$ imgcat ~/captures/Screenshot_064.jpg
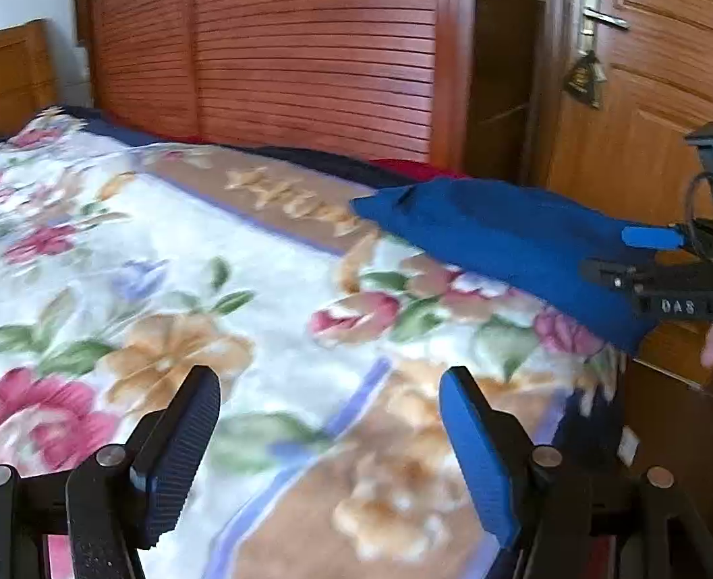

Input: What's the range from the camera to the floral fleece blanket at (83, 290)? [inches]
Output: 18.2 inches.
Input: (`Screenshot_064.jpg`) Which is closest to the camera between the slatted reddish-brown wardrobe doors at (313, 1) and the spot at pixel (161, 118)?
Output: The slatted reddish-brown wardrobe doors at (313, 1).
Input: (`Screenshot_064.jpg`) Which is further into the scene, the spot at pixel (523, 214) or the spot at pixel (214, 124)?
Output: The spot at pixel (214, 124).
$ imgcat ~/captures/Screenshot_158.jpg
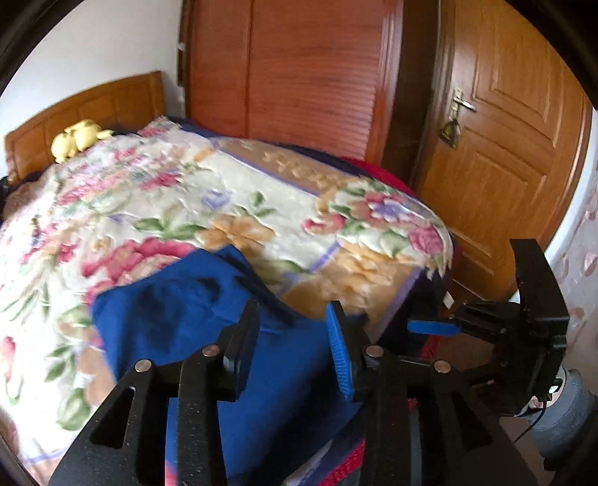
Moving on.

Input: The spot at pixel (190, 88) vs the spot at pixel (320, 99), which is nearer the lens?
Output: The spot at pixel (320, 99).
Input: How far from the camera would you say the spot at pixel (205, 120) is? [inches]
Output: 47.7 inches.
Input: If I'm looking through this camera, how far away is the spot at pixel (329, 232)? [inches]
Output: 18.1 inches.
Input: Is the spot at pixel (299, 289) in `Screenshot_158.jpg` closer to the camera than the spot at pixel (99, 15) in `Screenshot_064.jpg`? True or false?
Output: True.
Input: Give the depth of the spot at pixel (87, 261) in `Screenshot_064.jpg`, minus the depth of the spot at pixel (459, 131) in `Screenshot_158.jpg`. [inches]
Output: -9.9 inches.
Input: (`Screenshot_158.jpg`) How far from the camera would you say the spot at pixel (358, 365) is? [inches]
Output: 2.9 inches.
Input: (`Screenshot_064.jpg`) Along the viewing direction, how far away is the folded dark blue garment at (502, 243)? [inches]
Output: 16.4 inches.
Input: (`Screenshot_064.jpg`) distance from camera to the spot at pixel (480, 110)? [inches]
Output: 25.8 inches.
